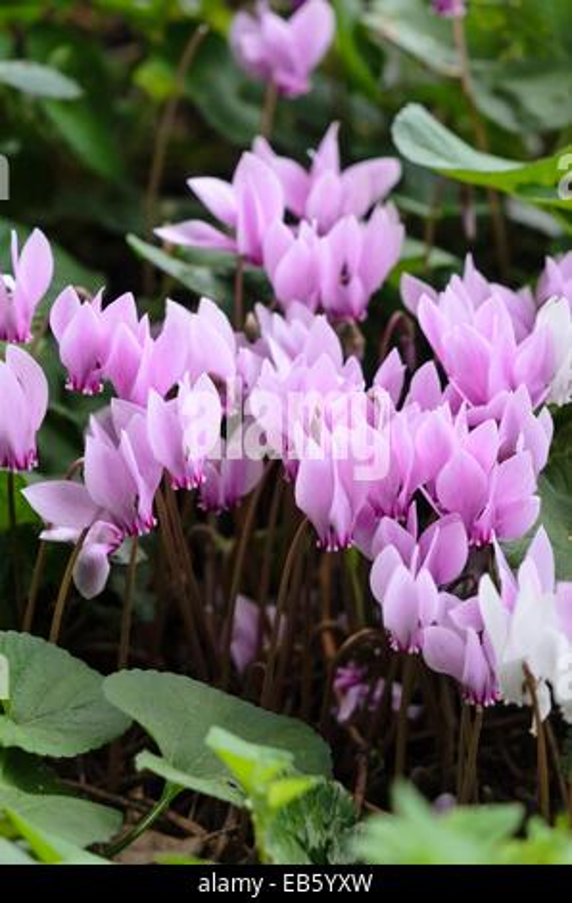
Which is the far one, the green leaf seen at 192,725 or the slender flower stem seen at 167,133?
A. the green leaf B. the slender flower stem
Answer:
B. the slender flower stem
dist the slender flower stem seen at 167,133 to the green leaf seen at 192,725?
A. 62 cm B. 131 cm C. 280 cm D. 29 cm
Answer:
D. 29 cm
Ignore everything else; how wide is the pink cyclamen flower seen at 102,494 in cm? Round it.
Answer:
2 cm
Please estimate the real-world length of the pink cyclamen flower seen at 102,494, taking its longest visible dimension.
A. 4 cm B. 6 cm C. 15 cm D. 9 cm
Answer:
A. 4 cm
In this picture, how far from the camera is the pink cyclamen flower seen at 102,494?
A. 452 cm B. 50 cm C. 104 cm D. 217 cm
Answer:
B. 50 cm
